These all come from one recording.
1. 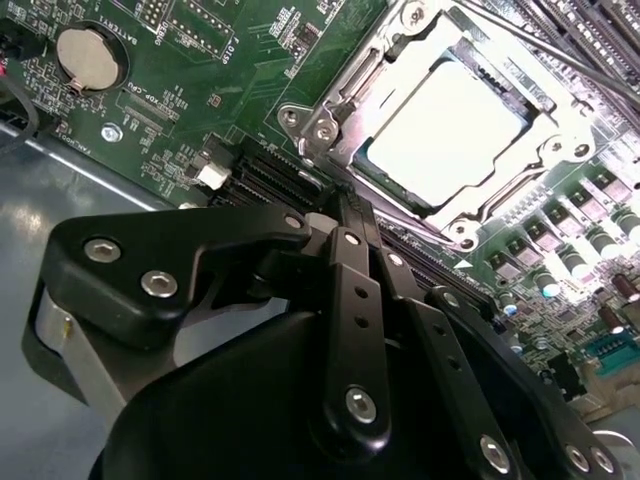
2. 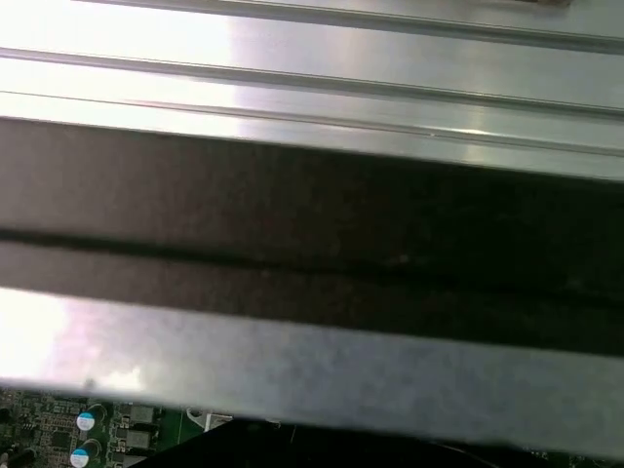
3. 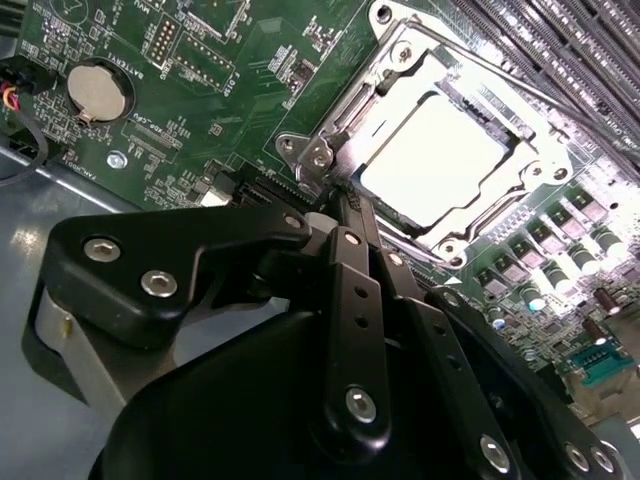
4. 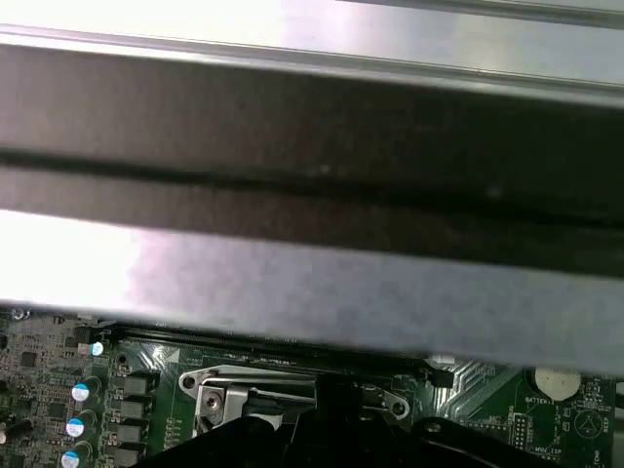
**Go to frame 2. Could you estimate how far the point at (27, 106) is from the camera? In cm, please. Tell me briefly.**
Around 20.4cm.

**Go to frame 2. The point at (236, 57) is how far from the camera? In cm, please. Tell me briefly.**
Somewhere near 20.5cm.

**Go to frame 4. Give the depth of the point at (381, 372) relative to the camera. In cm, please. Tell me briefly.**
17.2cm from the camera.

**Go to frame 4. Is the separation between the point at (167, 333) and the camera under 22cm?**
yes

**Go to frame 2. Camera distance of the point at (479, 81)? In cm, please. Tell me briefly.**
It's about 20.2cm away.

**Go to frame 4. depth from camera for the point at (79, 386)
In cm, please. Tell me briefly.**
About 16.6cm.

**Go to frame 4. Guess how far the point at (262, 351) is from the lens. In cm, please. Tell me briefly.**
I'd say 17.4cm.

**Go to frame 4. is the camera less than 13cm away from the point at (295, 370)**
no

